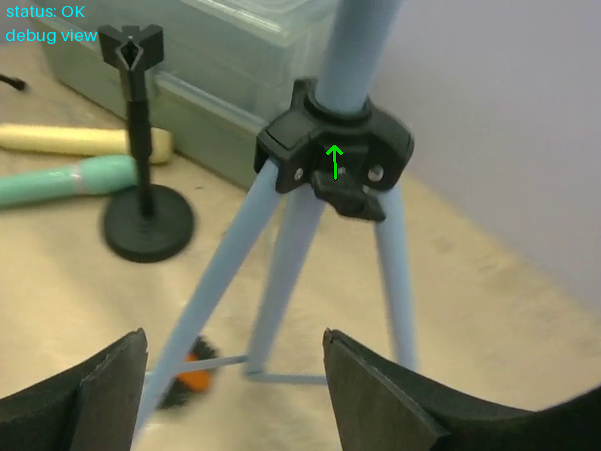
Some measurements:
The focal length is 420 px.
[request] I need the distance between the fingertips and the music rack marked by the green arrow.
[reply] Roughly 8.0 centimeters
